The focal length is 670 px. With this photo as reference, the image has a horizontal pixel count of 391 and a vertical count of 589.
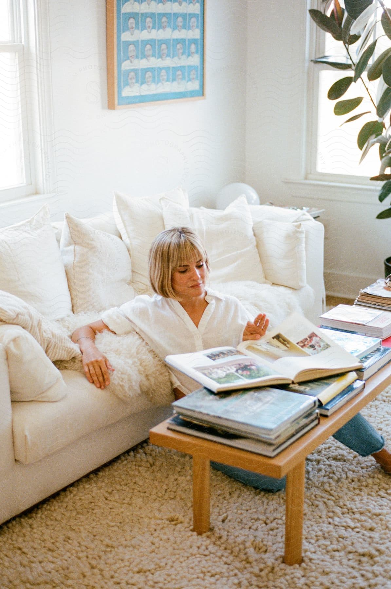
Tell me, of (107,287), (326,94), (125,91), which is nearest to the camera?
(107,287)

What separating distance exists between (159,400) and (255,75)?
249cm

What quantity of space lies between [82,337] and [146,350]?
213 millimetres

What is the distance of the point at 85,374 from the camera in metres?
2.07

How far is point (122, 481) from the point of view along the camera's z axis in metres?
2.09

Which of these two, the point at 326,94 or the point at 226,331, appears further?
the point at 326,94

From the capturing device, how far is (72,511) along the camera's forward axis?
194 centimetres

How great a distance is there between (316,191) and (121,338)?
221 centimetres

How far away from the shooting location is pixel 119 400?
6.79 feet

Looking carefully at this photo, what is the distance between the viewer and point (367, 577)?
164cm

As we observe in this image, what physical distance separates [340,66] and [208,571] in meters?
2.56

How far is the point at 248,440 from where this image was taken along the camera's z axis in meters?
1.51

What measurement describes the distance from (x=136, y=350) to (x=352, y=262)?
218cm

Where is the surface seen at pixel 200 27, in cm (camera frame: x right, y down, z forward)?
(3, -139, 350)

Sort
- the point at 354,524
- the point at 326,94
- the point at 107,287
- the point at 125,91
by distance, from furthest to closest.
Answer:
1. the point at 326,94
2. the point at 125,91
3. the point at 107,287
4. the point at 354,524

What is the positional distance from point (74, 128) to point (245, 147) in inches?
58.1

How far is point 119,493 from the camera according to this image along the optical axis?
2025 millimetres

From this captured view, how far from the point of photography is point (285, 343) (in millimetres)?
1916

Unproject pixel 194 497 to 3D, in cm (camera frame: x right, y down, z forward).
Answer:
(0, 53, 175)

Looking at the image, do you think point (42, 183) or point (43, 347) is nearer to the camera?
point (43, 347)

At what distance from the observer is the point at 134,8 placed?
304 cm

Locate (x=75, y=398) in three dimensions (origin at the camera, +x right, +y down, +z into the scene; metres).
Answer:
(-0.35, 0.30, 1.96)
